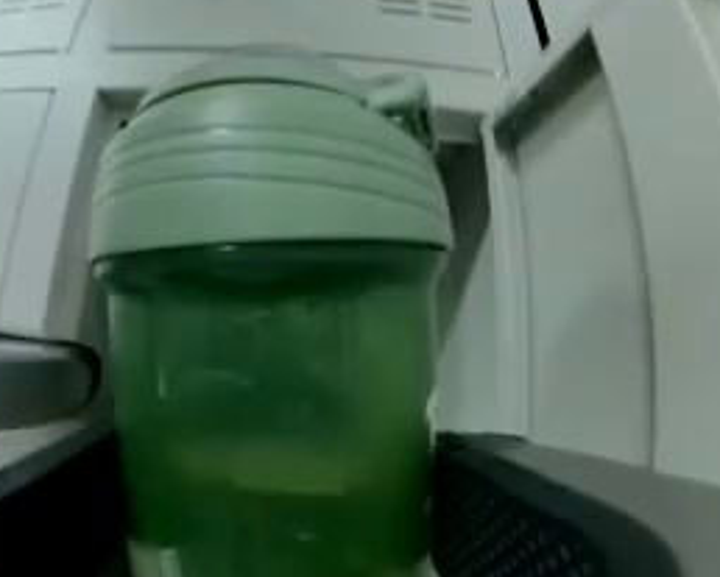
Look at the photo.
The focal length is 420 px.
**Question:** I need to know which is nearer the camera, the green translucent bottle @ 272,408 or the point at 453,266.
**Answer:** the green translucent bottle @ 272,408

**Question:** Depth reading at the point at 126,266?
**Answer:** 65 millimetres

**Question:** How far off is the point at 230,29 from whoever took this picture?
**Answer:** 222 millimetres

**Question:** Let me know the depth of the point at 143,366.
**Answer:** 68 millimetres

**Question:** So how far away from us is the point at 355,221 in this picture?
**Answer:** 67 millimetres

